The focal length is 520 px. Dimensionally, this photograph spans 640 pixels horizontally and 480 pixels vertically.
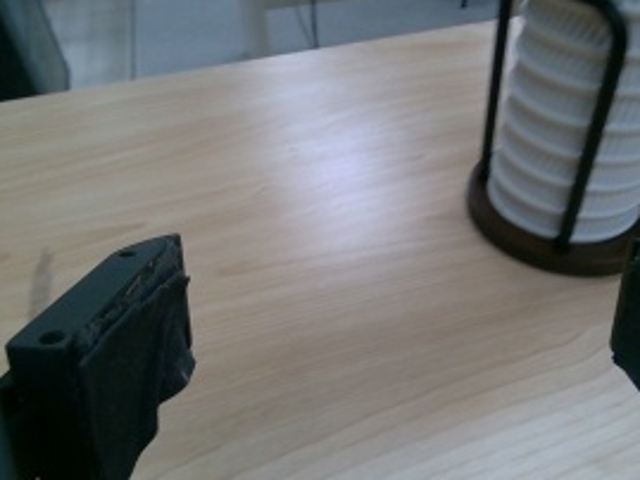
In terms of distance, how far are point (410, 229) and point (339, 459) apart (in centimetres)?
13.4

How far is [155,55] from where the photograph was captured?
82.96 inches

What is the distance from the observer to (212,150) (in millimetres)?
351

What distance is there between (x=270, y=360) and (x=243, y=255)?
0.224ft

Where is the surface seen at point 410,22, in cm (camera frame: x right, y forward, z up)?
(39.5, 223.3, 94.3)

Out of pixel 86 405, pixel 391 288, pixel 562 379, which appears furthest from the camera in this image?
pixel 391 288

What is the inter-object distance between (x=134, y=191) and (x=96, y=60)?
2.047 metres

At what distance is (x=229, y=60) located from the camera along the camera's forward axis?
6.684ft

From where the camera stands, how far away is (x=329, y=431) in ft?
0.650

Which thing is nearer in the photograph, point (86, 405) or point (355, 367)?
point (86, 405)

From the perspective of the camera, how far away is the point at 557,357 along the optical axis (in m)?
0.215

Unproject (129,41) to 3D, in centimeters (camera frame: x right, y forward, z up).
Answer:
(-79.7, 222.8, 83.6)

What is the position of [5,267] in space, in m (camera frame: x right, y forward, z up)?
(-0.165, 0.279, -0.015)

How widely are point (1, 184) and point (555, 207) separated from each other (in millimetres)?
329

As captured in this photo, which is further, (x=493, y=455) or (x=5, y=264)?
(x=5, y=264)

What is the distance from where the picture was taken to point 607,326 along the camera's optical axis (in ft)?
0.736

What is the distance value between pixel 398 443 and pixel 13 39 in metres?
1.369

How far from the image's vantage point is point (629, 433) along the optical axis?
7.37 inches

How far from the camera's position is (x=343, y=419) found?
202mm

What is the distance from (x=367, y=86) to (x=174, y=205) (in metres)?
0.185

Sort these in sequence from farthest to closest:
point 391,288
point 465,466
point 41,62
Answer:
point 41,62, point 391,288, point 465,466

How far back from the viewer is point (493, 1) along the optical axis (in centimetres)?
233.7
